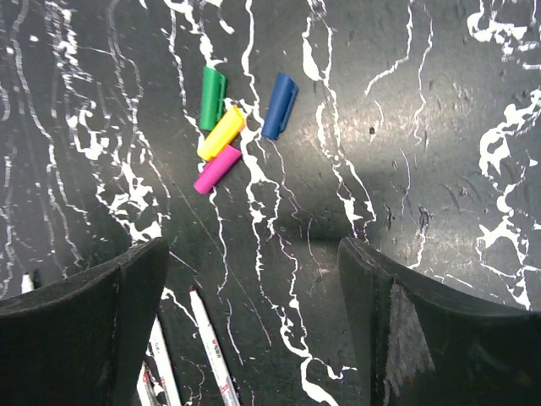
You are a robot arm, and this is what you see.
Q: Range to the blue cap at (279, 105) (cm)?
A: Around 21.6cm.
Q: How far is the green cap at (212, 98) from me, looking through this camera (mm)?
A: Around 226mm.
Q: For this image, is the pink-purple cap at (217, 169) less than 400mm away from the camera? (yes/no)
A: Yes.
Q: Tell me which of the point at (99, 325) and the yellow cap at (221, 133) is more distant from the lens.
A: The yellow cap at (221, 133).
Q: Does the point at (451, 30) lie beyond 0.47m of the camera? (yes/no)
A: No.
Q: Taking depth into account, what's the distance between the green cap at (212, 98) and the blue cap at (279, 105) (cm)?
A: Around 4.7cm.
